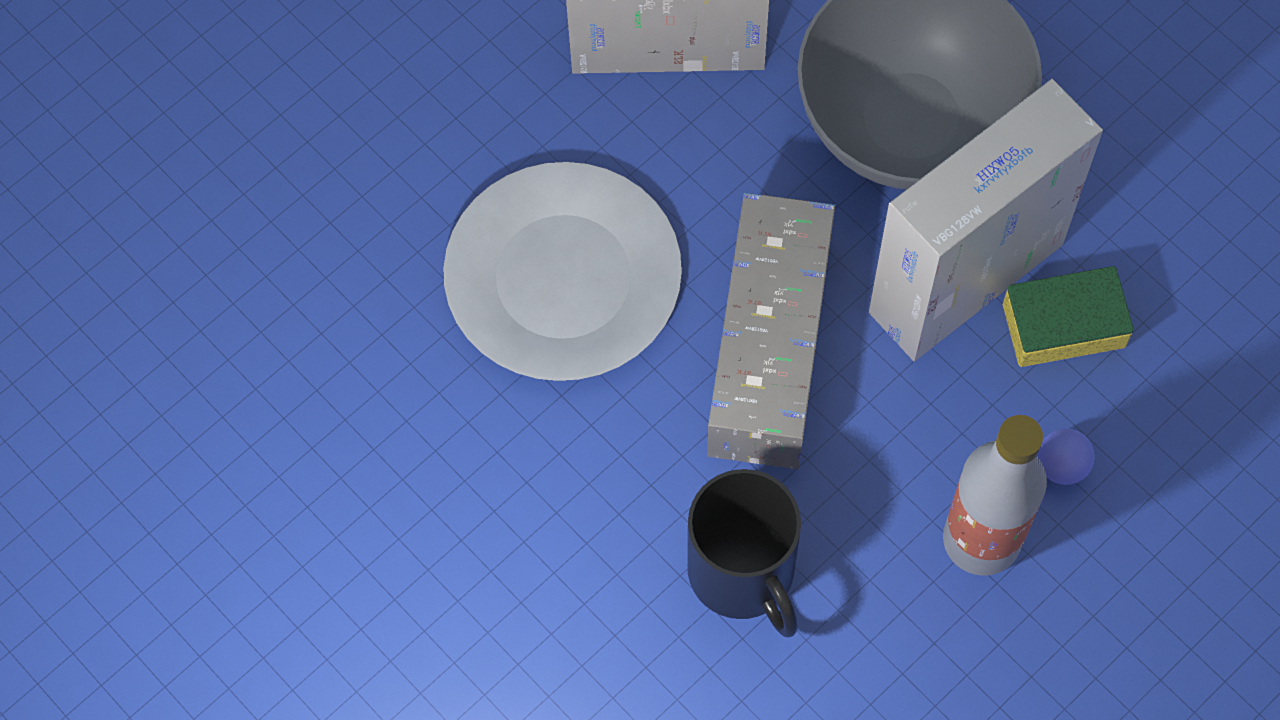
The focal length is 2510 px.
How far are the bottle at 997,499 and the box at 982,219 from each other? 20 cm.
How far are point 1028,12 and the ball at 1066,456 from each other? 41 cm.
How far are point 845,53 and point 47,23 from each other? 66 cm.
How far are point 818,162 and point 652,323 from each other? 20 cm.
